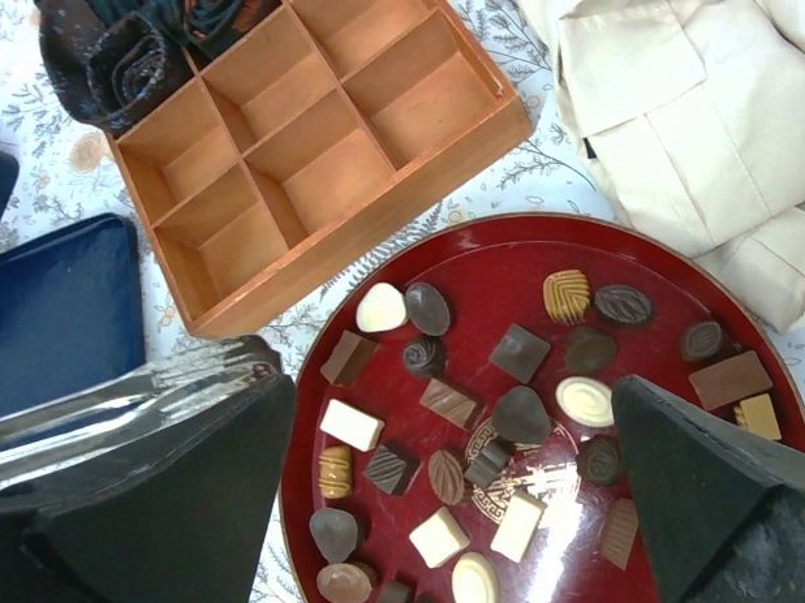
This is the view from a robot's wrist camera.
From the fingertips, the nearer of the wooden box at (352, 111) and the round red plate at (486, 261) is the round red plate.
The separation between the fingertips and the cream cloth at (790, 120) measures 25.5 centimeters.
